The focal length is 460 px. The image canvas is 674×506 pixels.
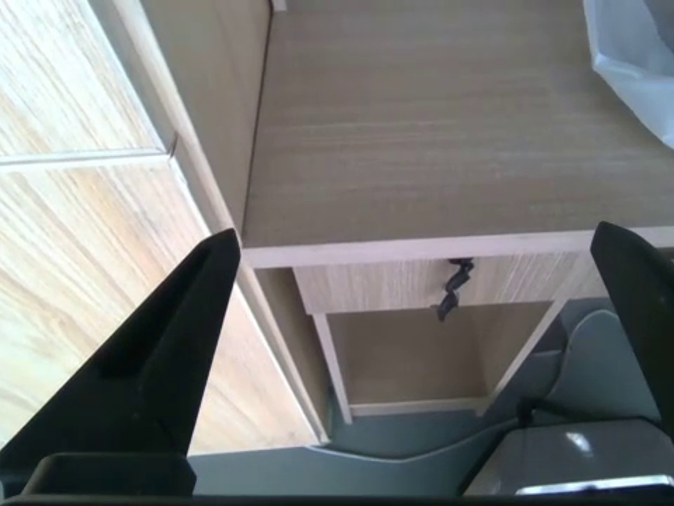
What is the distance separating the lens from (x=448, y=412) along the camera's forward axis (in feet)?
2.884

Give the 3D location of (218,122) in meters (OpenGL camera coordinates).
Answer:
(-0.073, 0.080, -0.296)

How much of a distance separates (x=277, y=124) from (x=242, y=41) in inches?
2.64

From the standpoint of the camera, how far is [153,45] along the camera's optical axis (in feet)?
0.686

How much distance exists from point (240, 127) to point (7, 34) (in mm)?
171

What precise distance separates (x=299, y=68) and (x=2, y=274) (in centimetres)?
28.7

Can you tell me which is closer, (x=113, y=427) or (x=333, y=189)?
(x=113, y=427)

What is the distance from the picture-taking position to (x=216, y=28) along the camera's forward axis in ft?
1.009

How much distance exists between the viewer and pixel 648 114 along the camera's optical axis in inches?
13.22

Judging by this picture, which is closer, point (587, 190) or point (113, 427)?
point (113, 427)

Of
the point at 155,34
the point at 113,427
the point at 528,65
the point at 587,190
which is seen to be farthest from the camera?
the point at 528,65

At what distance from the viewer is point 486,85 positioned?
1.355 ft

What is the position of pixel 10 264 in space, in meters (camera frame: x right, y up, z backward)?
(-0.208, -0.008, -0.311)

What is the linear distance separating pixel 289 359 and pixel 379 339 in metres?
0.380

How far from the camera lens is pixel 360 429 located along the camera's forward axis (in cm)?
87.8

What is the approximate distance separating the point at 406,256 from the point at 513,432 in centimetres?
67.6

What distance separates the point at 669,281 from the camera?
3.65 inches

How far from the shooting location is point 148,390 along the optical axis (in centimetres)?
8.4

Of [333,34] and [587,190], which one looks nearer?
[587,190]

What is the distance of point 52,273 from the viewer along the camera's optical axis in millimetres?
321

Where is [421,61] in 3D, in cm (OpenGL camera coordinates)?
(8.0, 18.0, -43.8)

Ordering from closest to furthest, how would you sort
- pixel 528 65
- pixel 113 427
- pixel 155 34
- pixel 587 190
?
pixel 113 427 < pixel 155 34 < pixel 587 190 < pixel 528 65

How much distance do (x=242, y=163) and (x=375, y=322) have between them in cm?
58.0
